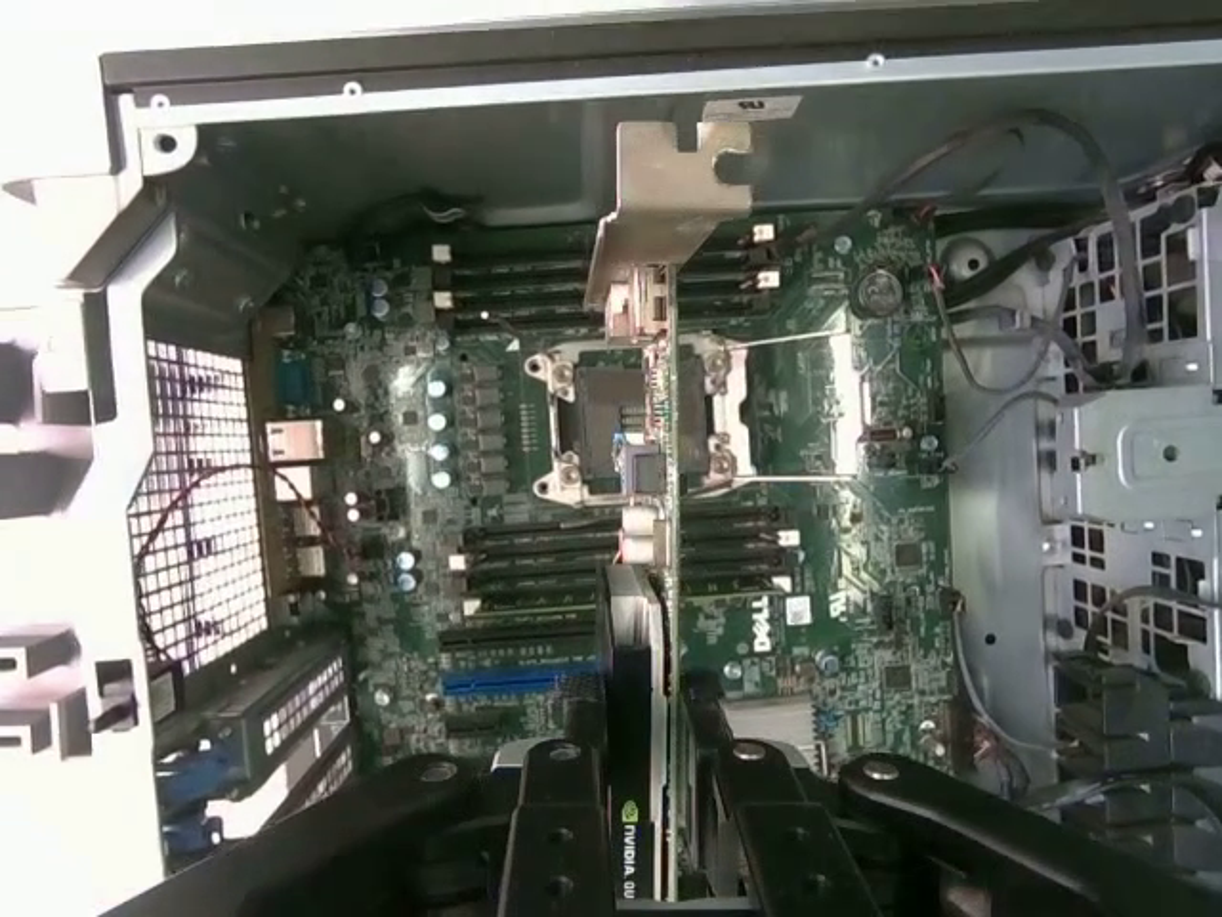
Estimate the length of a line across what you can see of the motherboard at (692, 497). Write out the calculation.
Real size ≈ 30.5 cm
Edges: (281, 508), (945, 491)
Apparent size = √((945 − 281)² + (508 − 491)²) = 664 px
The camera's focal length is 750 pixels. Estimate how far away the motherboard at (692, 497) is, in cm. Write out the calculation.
Depth = focal length × real size / apparent size = 750 × 30.5 / 664 = 34.5 cm
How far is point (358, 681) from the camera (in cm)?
35.1
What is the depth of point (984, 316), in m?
0.365
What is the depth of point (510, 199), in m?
0.314
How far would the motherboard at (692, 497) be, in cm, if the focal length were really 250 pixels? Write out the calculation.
Depth = focal length × real size / apparent size = 250 × 30.5 / 664 = 11.5 cm
